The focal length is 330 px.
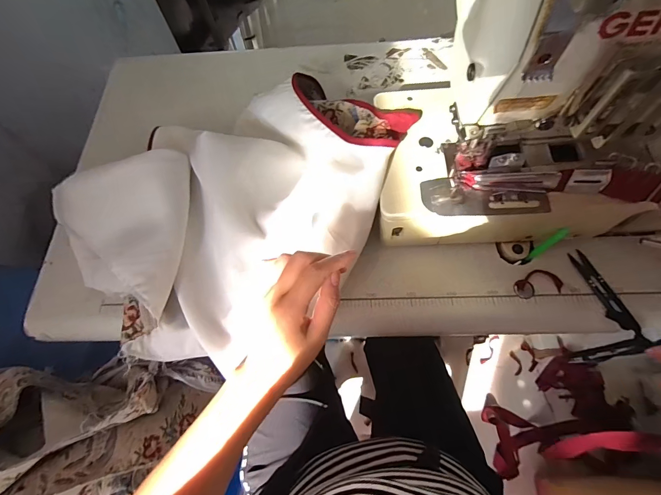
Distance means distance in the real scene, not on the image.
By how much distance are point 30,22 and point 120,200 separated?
93.2 centimetres

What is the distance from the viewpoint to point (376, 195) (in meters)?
0.373

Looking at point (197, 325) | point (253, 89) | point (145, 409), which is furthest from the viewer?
point (253, 89)

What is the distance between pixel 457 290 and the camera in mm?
427

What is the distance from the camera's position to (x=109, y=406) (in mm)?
503

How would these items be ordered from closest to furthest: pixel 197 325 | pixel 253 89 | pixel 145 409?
1. pixel 197 325
2. pixel 145 409
3. pixel 253 89

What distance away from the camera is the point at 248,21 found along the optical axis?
1.948 m

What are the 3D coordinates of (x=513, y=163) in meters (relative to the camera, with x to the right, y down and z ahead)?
(0.189, -0.087, 0.341)

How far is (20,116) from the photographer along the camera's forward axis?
101.8 cm

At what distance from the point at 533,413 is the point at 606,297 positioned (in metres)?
0.765

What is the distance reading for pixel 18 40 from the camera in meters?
0.911

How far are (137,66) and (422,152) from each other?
0.500 m

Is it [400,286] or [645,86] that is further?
[400,286]

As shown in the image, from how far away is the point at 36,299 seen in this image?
45.4 cm

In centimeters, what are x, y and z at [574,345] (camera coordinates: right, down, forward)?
(77.3, 31.1, 104.4)

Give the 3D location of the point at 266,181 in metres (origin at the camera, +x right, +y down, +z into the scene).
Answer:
(-0.084, -0.086, 0.433)

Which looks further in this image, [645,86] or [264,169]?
[264,169]

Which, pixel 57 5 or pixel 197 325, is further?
pixel 57 5

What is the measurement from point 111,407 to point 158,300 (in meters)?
0.251

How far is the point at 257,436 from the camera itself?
0.489m

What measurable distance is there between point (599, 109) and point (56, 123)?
142.3 centimetres

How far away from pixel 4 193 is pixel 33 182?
0.081 m

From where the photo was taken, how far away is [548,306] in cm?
41.2
